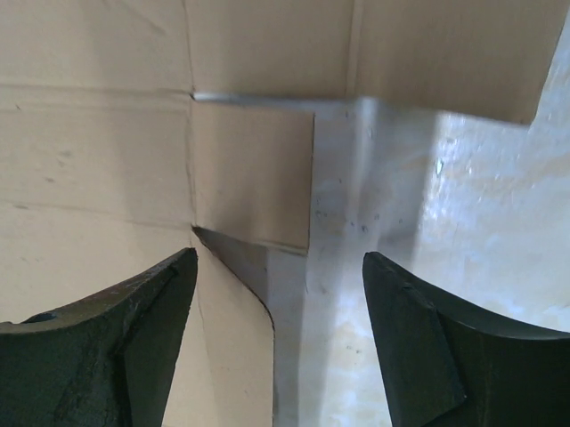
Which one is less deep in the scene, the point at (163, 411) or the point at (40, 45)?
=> the point at (163, 411)
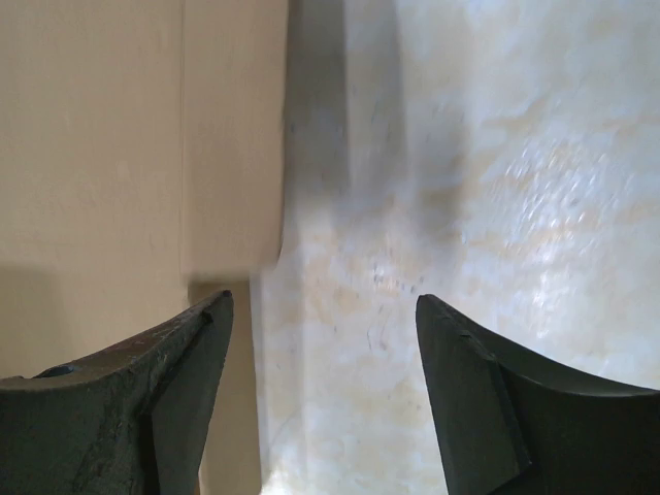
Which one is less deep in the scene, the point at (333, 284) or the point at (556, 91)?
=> the point at (556, 91)
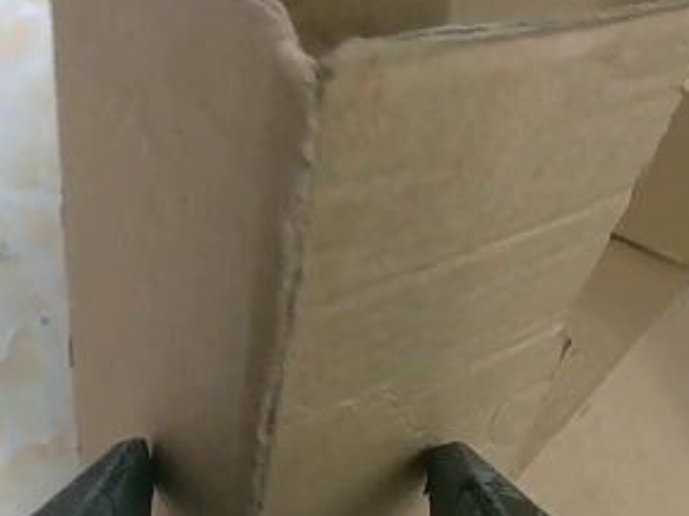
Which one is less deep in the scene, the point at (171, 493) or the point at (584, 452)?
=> the point at (171, 493)
